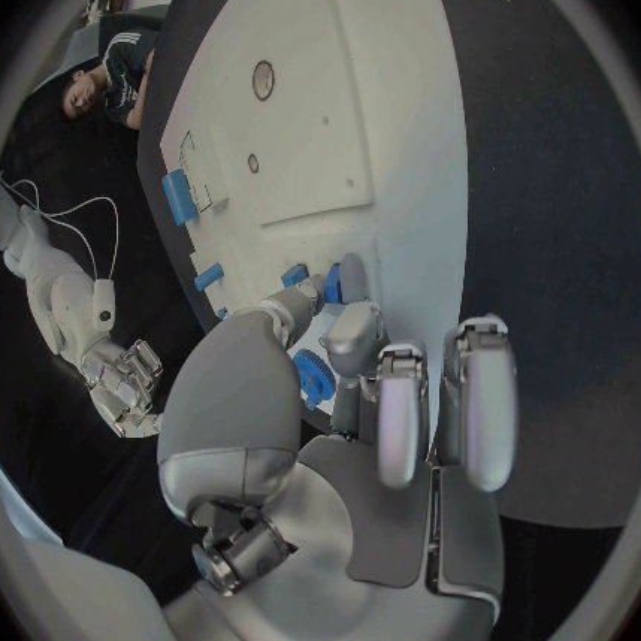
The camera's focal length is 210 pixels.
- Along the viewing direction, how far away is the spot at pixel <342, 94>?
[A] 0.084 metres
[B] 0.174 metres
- [A] 0.084 metres
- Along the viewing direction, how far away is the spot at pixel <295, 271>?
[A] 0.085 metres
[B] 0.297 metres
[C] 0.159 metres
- [C] 0.159 metres
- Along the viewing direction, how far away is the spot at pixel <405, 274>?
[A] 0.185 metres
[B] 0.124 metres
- [B] 0.124 metres
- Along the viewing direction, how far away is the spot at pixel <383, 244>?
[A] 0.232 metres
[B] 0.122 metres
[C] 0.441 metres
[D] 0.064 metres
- [B] 0.122 metres
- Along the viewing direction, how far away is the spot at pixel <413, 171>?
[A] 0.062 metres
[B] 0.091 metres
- [B] 0.091 metres
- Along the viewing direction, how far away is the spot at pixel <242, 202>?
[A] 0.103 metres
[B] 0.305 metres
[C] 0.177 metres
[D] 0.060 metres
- [C] 0.177 metres
